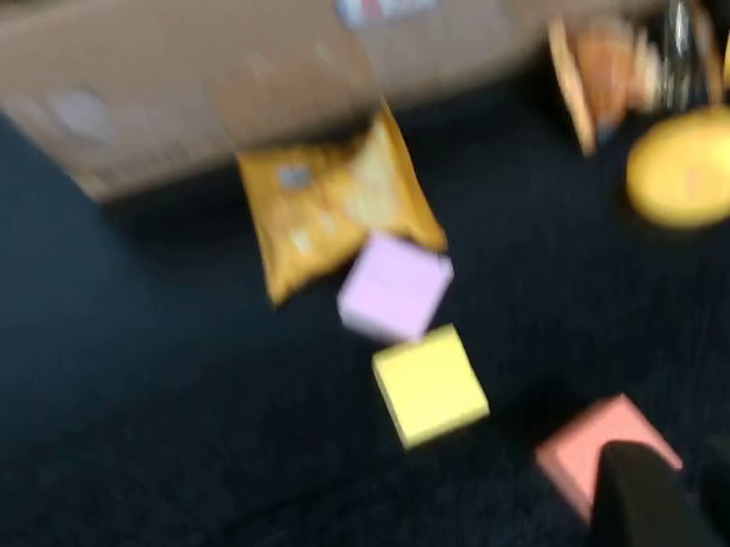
[INFO] the surface at column 283, row 309 vs the surface at column 85, row 47 nearer: the surface at column 85, row 47
[INFO] camera depth of the surface at column 111, row 317: 36.5 cm
[INFO] range to the surface at column 568, row 536: 33.8 cm
[INFO] 3D distance between the surface at column 85, row 47 and the surface at column 694, row 420: 27.4 cm
[INFO] the surface at column 594, row 252 camera distance: 37.1 cm
[INFO] depth at the surface at column 424, row 78: 37.4 cm
